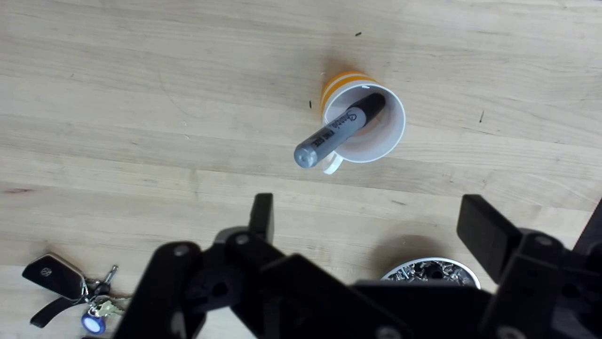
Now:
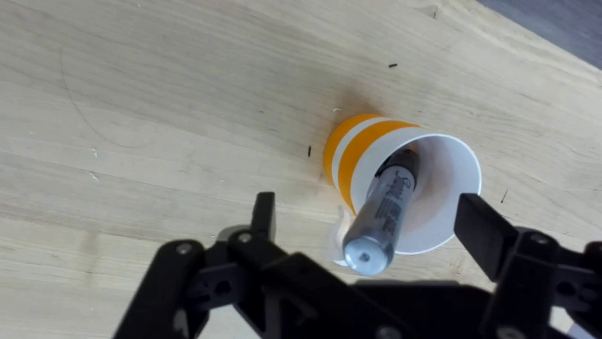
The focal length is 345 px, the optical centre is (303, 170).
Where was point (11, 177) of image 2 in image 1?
[148, 142]
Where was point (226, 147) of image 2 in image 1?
[256, 110]
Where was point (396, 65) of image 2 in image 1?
[360, 33]
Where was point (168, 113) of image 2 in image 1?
[218, 94]
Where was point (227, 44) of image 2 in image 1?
[243, 46]
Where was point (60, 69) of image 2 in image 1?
[160, 80]
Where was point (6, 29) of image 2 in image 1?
[132, 65]
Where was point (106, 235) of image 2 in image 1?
[200, 170]
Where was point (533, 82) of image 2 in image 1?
[487, 19]
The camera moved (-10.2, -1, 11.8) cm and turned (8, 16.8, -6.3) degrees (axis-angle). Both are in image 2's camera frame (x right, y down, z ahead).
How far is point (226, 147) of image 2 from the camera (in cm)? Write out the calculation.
Match in image 1: (256, 110)
Lens distortion: small
With the camera's turn undone = (256, 110) rotated by (-8, -16.8, 6.3) degrees = (152, 145)
Disparity in x = 152 - 226 = -74 px
Pixels from centre = 152 - 303 = -151 px
Depth = (focal length × move right - pixels from centre × move ahead) / disparity = (345 × (-10.2) - (-151) × 11.8) / (-74) = (-3519 - (-1781.8)) / (-74) = -1737.2 / (-74) = 23.5 cm
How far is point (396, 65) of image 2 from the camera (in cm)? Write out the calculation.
Match in image 1: (360, 33)
Lens distortion: small
With the camera's turn undone = (360, 33) rotated by (-8, -16.8, 6.3) degrees = (269, 89)
Disparity in x = 269 - 396 = -127 px
Pixels from centre = 269 - 303 = -34 px
Depth = (focal length × move right - pixels from centre × move ahead) / disparity = (345 × (-10.2) - (-34) × 11.8) / (-127) = (-3519 - (-401.2)) / (-127) = -3117.8 / (-127) = 24.5 cm
